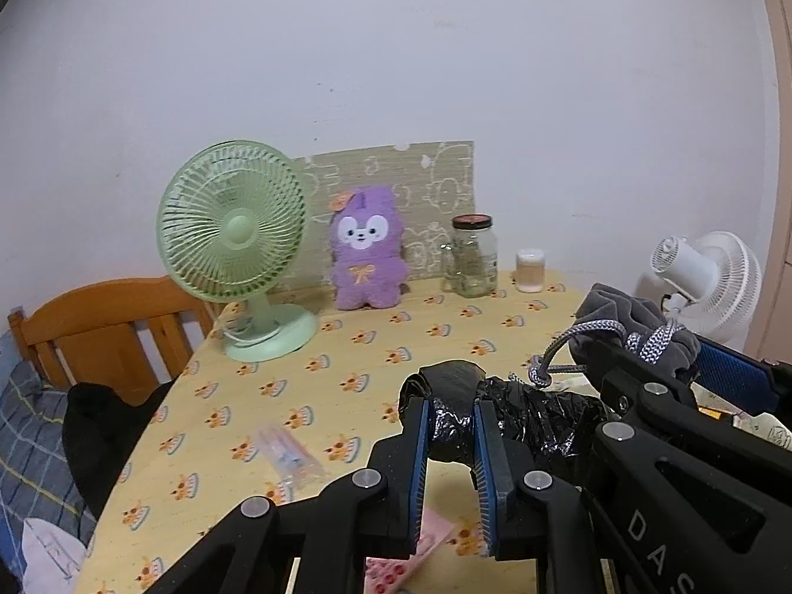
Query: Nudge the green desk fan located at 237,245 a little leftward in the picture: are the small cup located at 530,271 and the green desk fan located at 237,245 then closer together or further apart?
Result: Further apart.
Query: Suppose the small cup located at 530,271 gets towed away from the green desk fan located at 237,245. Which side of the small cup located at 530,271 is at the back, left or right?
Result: Left.
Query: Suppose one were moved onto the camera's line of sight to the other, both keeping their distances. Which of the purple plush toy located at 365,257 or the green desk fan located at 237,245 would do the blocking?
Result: The green desk fan.
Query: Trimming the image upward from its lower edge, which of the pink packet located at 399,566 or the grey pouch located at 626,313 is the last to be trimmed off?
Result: The grey pouch.
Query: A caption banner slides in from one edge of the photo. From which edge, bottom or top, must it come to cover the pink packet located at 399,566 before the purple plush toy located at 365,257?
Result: Bottom.
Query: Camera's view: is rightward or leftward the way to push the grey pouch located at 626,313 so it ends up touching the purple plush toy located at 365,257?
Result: Leftward.
